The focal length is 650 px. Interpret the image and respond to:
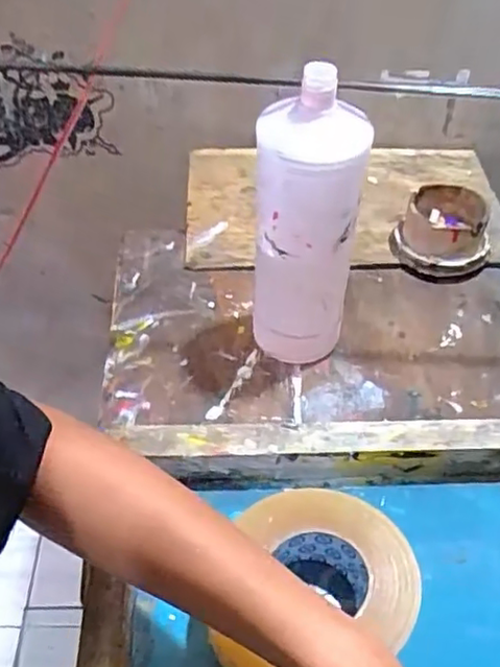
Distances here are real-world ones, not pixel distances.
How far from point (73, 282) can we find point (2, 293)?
4.62 inches

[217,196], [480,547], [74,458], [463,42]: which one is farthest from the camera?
[463,42]

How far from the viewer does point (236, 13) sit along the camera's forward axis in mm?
915

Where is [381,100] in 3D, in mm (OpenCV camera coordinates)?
(150, -249, 815)

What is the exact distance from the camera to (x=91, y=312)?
107.7cm

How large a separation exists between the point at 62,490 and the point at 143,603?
5.99 inches

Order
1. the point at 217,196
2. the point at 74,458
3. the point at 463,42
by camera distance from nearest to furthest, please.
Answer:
1. the point at 74,458
2. the point at 217,196
3. the point at 463,42

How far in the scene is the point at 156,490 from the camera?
0.352 metres

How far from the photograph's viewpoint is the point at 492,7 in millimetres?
878

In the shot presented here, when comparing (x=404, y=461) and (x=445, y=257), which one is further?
(x=445, y=257)

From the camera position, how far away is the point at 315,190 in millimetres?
474

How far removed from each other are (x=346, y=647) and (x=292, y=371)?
0.338 meters

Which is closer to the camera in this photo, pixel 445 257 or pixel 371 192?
pixel 445 257

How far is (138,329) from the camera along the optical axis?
656 millimetres

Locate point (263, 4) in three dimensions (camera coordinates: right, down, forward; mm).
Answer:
(18, -372, 886)

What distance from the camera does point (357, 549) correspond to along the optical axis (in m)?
0.431

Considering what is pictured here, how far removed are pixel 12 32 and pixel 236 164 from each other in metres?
0.288

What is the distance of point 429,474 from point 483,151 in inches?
20.69

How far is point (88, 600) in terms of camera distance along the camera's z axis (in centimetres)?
41.4

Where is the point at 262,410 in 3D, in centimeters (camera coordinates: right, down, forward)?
(1.1, 7.3, 58.5)

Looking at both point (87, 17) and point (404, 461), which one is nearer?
point (404, 461)

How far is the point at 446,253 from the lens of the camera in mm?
694

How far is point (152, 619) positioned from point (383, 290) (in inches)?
16.35
